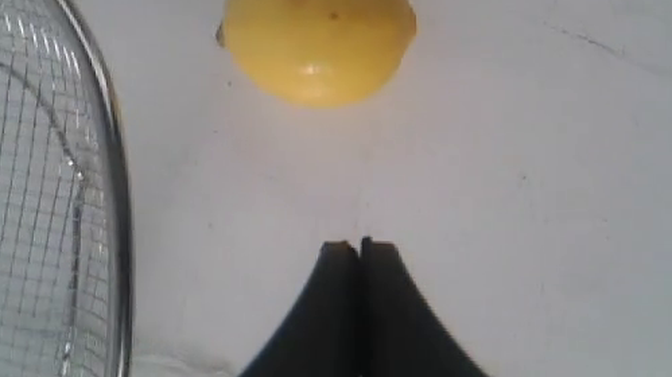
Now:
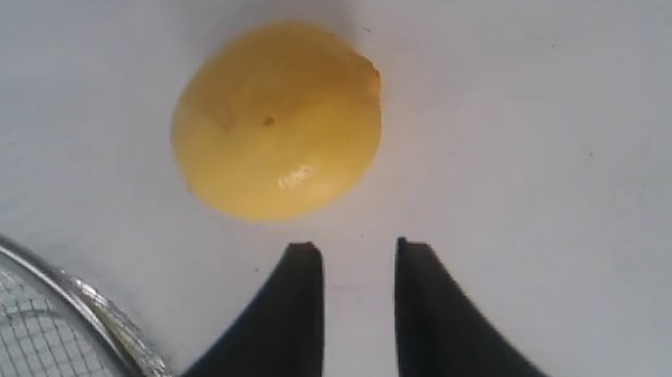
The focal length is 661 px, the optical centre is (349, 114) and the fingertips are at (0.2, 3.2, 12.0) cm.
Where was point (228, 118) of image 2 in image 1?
out of view
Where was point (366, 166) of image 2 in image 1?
[369, 93]
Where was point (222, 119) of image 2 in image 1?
out of view
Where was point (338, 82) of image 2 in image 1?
[394, 18]
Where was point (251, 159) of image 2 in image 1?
[297, 38]
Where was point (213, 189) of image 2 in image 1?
[246, 44]
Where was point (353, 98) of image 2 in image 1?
[396, 37]
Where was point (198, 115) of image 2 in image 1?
out of view
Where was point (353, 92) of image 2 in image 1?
[399, 32]
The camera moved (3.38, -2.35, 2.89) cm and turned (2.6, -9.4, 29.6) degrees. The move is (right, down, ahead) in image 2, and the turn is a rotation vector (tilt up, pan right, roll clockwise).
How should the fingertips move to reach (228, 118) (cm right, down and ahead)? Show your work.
Match in image 1: out of view, so can't triangulate
Depth ≈ 16.9 cm
Right of the camera = (x − centre x) × depth ÷ focal length = (228 − 349) × 16.9 ÷ 661 = -3.1 cm
Down from the camera = (y − centre y) × depth ÷ focal length = (118 − 114) × 16.9 ÷ 661 = 0.1 cm
Offset = (right, down, depth) − fingertips = (-3.1, 0.1, 16.9) − (0.2, 3.2, 12.0) = (-3.3, -3.1, 4.9) cm
If I closed now, would that point be between the fingertips? no
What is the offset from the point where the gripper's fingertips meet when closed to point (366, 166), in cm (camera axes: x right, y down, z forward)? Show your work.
Match in image 1: (369, 93)
Lens distortion: small
With the camera's turn undone = (369, 93) rotated by (-2.6, 9.4, -29.6) degrees = (469, 87)
Disparity in x = 469 − 366 = 103 px
Pixels from centre = 469 − 349 = 120 px
Depth = (focal length × move right − pixels from centre × move ahead) ÷ disparity = (661 × 3.38 − 120 × 2.89) ÷ 103 = (2234.18 − 346.8) ÷ 103 = 1887.38 ÷ 103 = 18.3 cm
Right of the camera = (x − centre x) × depth ÷ focal length = (366 − 349) × 18.3 ÷ 661 = 0.5 cm
Down from the camera = (y − centre y) × depth ÷ focal length = (166 − 114) × 18.3 ÷ 661 = 1.4 cm
Offset = (right, down, depth) − fingertips = (0.5, 1.4, 18.3) − (0.2, 3.2, 12.0) = (0.3, -1.8, 6.3) cm
If I closed now, would that point be between the fingertips? no
